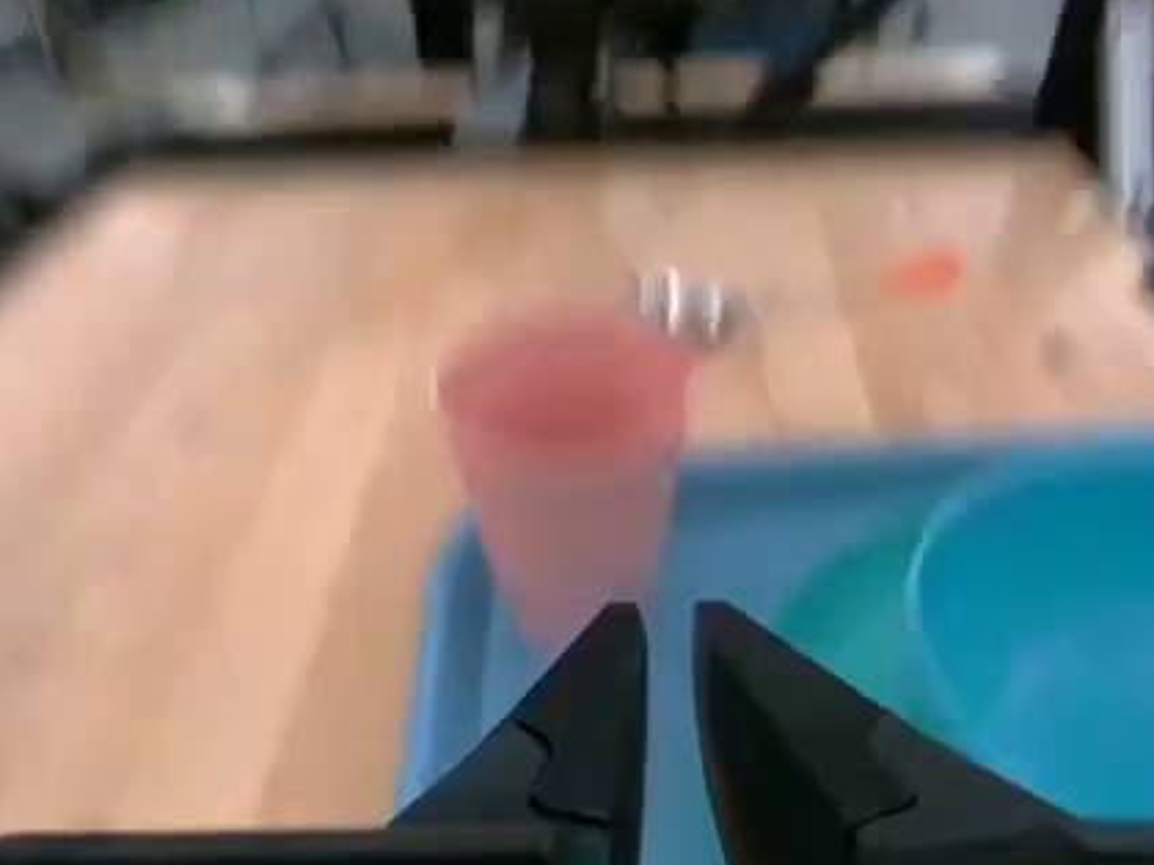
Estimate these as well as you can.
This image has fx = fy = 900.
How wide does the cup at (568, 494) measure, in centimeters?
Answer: 6.7 cm
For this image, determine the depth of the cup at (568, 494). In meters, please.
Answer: 0.252 m
